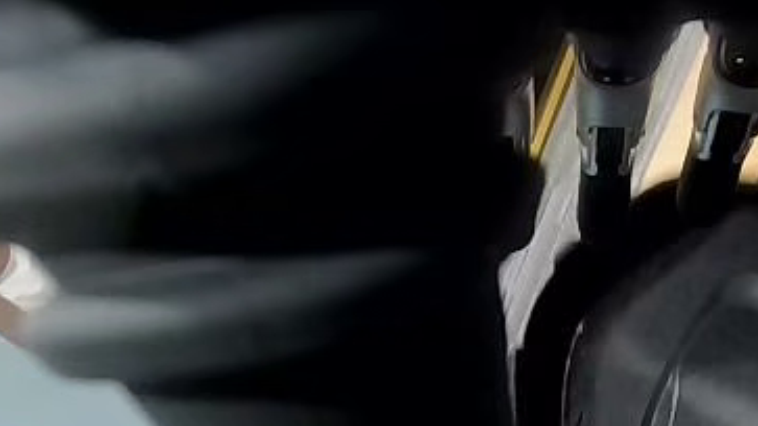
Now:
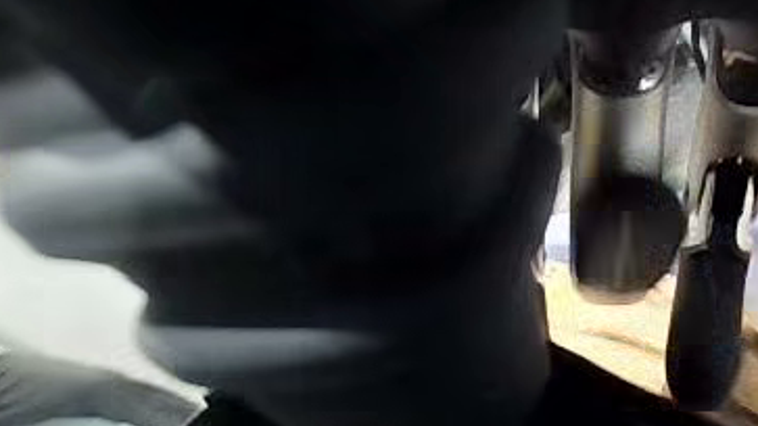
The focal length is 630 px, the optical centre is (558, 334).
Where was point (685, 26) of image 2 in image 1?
on the gripper
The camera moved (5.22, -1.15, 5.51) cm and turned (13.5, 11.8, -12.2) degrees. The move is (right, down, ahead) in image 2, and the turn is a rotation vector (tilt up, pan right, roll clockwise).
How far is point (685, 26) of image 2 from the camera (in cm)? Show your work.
Match in image 1: it moves with the camera, so can't triangulate
Estimated depth ≈ 6.6 cm
